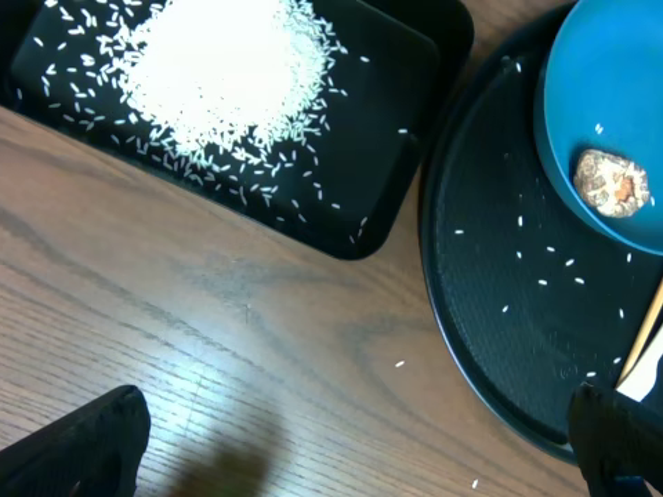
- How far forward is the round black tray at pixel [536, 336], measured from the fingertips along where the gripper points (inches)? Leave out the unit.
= 7.9
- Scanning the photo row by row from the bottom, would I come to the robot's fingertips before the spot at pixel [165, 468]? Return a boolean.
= false
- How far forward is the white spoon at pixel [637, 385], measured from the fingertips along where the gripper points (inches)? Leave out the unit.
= 7.5
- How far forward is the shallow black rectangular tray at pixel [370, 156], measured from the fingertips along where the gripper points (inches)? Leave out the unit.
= 9.6
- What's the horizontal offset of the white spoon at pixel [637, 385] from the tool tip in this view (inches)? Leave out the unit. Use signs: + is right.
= 8.4
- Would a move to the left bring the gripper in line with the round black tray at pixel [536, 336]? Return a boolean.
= false
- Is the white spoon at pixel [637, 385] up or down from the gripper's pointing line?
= down
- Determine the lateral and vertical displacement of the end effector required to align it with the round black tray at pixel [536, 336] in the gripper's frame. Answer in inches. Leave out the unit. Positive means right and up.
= 5.2, -5.2
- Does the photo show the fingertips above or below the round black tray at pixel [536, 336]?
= below
